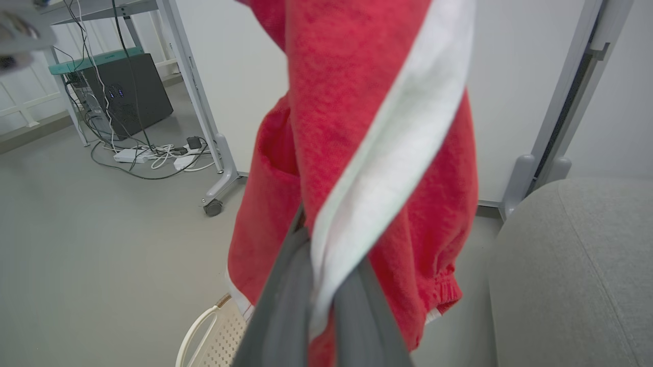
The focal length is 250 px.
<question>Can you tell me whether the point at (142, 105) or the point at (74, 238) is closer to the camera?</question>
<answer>The point at (74, 238)</answer>
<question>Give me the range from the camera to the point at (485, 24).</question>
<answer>19.5 inches</answer>
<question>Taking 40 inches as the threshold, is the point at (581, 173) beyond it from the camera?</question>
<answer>No</answer>
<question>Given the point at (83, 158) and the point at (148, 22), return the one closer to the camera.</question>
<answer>The point at (83, 158)</answer>
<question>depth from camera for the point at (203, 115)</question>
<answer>41.0 inches</answer>
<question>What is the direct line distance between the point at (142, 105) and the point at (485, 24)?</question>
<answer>81.4 inches</answer>
